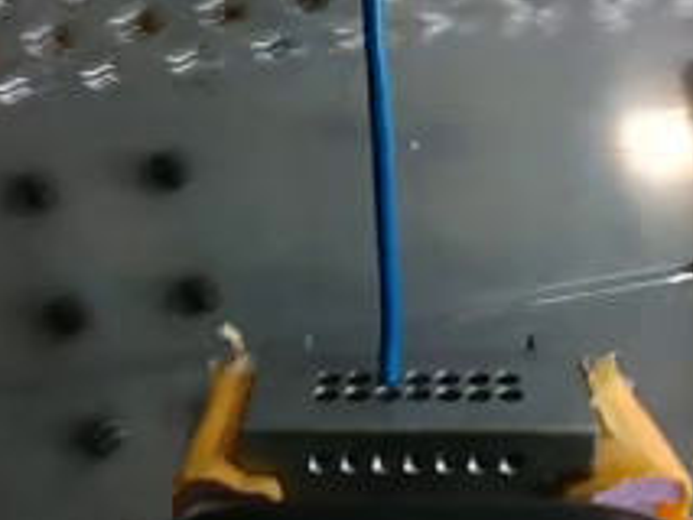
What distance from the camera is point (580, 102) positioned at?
0.232 meters

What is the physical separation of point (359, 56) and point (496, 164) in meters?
0.041

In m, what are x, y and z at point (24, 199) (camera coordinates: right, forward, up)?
(-0.075, 0.232, 0.014)

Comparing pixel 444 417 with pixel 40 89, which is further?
pixel 40 89

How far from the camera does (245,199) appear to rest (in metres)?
0.233

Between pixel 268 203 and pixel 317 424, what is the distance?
12.7 cm

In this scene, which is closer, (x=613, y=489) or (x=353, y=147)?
(x=613, y=489)

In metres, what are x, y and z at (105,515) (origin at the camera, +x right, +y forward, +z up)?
(-0.058, 0.242, -0.062)

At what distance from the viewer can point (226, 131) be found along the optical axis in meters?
0.231

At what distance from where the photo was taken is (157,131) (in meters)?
0.231

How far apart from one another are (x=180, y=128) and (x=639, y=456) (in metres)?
0.149

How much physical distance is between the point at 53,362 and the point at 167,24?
8.4 centimetres

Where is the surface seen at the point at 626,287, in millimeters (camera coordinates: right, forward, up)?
(69, 238, -7)

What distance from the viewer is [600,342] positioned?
23.9cm

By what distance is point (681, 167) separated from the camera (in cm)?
23.4

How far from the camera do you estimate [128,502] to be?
0.242 meters

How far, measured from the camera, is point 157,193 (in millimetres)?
232

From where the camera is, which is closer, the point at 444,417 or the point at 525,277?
the point at 444,417

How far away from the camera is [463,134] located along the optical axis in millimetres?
232

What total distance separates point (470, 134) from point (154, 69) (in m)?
0.075

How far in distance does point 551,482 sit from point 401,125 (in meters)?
0.134
